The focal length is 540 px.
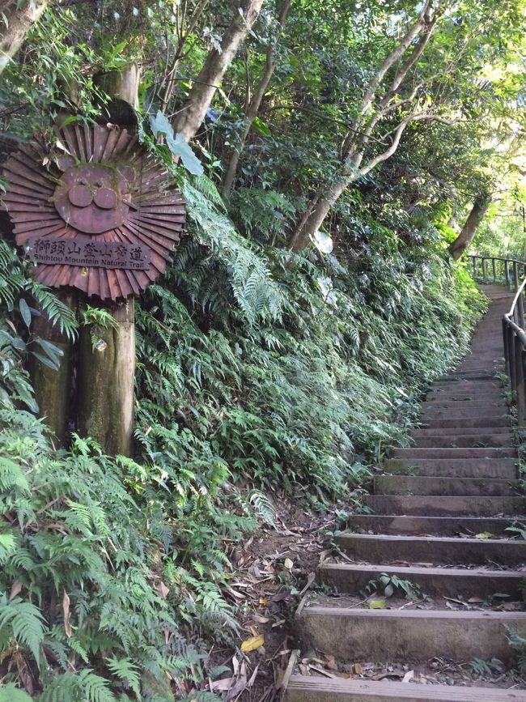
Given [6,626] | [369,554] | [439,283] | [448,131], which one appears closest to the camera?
[6,626]

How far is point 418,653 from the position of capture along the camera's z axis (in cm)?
270

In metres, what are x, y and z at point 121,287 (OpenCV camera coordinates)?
(-0.82, -0.36, 3.11)

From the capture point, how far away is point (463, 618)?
8.90 ft

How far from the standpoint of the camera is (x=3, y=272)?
111 inches

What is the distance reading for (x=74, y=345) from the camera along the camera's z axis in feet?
10.3

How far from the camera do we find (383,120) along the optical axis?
866cm

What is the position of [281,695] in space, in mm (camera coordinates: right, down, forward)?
(83, 1561, 2443)

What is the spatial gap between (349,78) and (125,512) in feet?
19.8

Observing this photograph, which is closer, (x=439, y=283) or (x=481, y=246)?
(x=439, y=283)

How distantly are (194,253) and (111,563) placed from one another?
8.52 feet

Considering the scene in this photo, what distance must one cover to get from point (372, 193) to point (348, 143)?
2.87 meters

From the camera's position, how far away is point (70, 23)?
3.35m

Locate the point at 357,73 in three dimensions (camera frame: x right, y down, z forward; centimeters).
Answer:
(116, -340, 660)

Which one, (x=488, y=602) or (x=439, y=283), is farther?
(x=439, y=283)

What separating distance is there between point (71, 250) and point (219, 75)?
6.86 feet

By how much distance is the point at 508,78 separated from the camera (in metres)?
8.30

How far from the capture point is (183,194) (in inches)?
144

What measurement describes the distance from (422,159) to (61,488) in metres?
8.92

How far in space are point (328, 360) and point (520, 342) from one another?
2.07 meters

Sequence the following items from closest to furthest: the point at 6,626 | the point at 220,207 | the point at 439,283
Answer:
the point at 6,626, the point at 220,207, the point at 439,283

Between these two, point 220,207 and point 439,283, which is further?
point 439,283

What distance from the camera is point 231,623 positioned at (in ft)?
8.91
